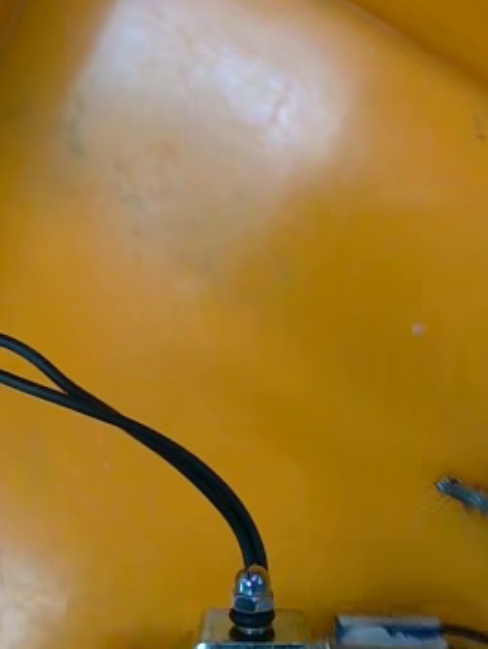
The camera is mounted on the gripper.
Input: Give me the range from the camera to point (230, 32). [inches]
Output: It's roughly 7.0 inches from the lens.
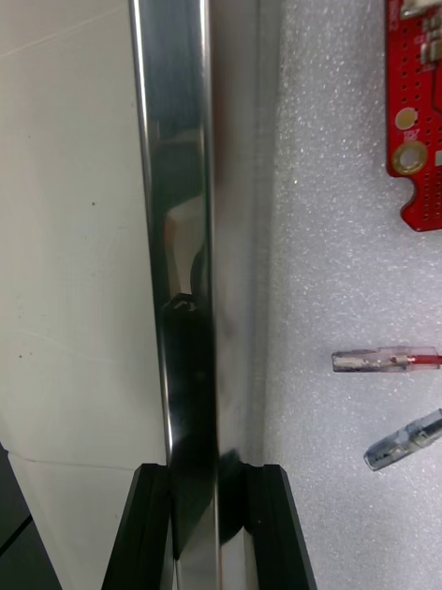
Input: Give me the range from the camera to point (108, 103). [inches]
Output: It's roughly 3.1 inches from the lens.
